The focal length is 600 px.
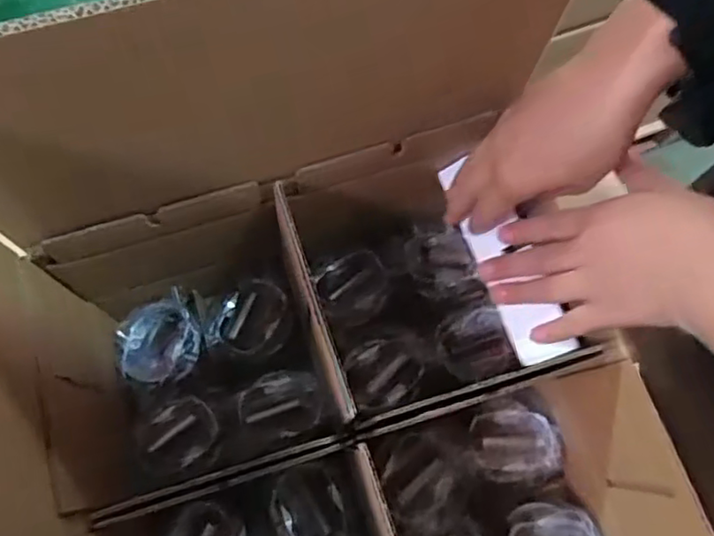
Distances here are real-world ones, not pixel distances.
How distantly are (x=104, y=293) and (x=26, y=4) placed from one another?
1254mm

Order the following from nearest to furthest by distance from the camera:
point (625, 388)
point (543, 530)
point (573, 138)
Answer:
1. point (573, 138)
2. point (625, 388)
3. point (543, 530)

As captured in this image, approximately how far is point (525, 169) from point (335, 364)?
0.168m

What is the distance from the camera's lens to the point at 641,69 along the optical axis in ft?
1.100

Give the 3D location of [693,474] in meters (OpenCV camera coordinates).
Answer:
(0.197, 0.121, 0.371)

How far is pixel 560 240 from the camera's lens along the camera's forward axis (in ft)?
1.370

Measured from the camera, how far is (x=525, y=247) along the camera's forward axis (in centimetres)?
45.3

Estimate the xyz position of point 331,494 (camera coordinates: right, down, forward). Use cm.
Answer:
(-2.1, 18.9, 50.2)

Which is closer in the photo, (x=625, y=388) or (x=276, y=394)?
(x=625, y=388)

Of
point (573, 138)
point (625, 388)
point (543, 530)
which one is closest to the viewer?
point (573, 138)

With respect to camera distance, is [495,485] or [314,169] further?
[495,485]

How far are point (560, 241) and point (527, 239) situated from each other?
0.028 meters

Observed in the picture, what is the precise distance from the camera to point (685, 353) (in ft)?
1.315

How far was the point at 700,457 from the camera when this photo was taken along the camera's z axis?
375 millimetres

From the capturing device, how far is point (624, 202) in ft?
1.264

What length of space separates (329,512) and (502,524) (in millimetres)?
148

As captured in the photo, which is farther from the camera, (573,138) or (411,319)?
(411,319)

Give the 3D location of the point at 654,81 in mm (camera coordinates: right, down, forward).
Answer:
(159, -100, 337)

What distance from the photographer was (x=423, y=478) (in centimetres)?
50.9

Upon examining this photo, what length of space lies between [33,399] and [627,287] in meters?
0.366

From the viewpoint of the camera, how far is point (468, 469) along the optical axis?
50.9 cm

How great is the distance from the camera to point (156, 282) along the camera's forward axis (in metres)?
0.510

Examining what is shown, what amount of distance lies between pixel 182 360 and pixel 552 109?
0.377 meters
